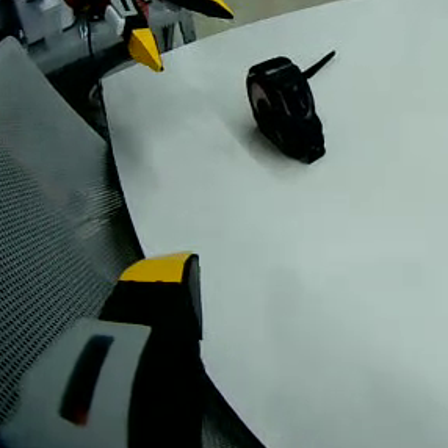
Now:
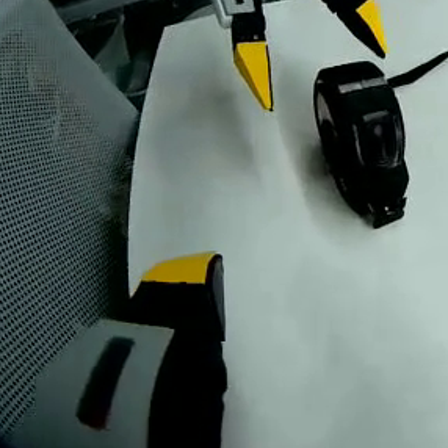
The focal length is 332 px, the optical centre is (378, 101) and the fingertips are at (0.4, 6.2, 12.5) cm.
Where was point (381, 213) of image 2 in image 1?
[310, 152]
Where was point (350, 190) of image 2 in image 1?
[284, 141]
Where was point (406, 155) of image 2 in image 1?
[317, 112]
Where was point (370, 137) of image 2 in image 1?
[291, 94]
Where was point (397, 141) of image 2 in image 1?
[308, 100]
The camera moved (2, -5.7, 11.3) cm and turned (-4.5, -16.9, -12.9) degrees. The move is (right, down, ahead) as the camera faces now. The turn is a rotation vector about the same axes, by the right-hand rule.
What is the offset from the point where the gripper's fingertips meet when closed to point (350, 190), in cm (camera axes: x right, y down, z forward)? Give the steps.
Same point in image 1: (284, 141)
Lens distortion: small
Corrected for the turn = (284, 141) rotated by (4.5, 16.9, 12.9) degrees = (380, 103)
Parallax in y = 103 - 190 = -87 px
Pixels from centre = 103 - 101 = 2 px
Depth = (focal length * move down - pixels from centre * move ahead) / parallax = (332 * (-5.7) - 2 * 11.3) / (-87) = (-1892.4 - 22.6) / (-87) = -1915 / (-87) = 22.0 cm
Right of the camera: about -2.0 cm
Down from the camera: about 6.0 cm
Offset = (right, down, depth) - fingertips = (-2.0, 6.0, 22.0) - (0.4, 6.2, 12.5) = (-2.4, -0.2, 9.5) cm
Between the fingers? no
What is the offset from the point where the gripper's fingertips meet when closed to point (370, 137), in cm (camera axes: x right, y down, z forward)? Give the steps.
Same point in image 1: (291, 94)
Lens distortion: small
Corrected for the turn = (291, 94) rotated by (4.5, 16.9, 12.9) degrees = (396, 61)
Parallax in y = 61 - 137 = -76 px
Pixels from centre = 61 - 101 = -40 px
Depth = (focal length * move down - pixels from centre * move ahead) / parallax = (332 * (-5.7) - (-40) * 11.3) / (-76) = (-1892.4 - (-452)) / (-76) = -1440.4 / (-76) = 19.0 cm
Right of the camera = (x - centre x) * depth / focal length = (370 - 378) * 19.0 / 332 = -0.5 cm
Down from the camera = (y - centre y) * depth / focal length = (137 - 101) * 19.0 / 332 = 2.1 cm
Offset = (right, down, depth) - fingertips = (-0.5, 2.1, 19.0) - (0.4, 6.2, 12.5) = (-0.9, -4.1, 6.5) cm
Between the fingers? no
